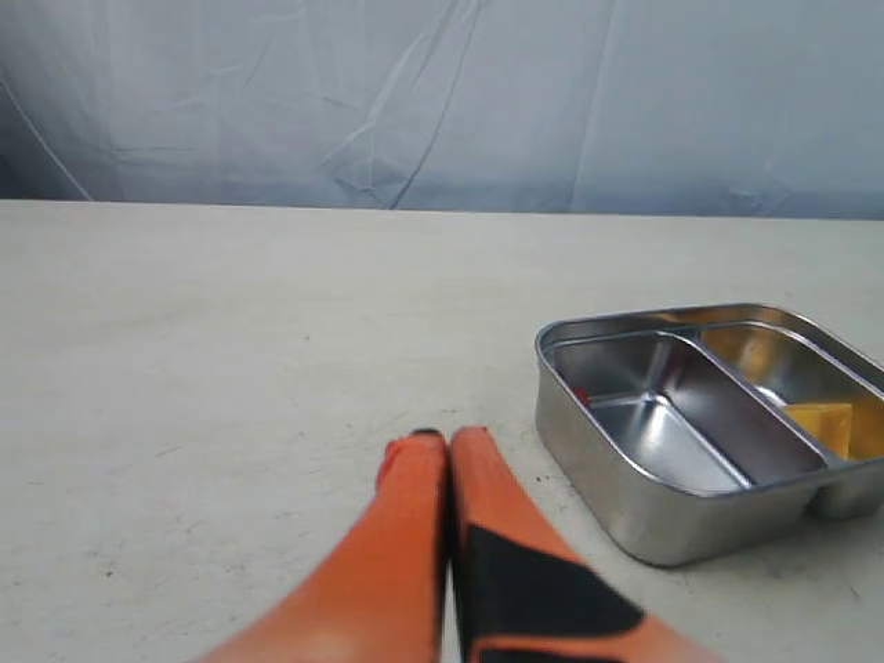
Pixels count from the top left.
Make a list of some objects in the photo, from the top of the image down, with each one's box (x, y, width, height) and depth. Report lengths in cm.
- divided metal tray: [536, 304, 348, 262]; 44.9 cm
- yellow block: [785, 402, 67, 57]; 41.1 cm

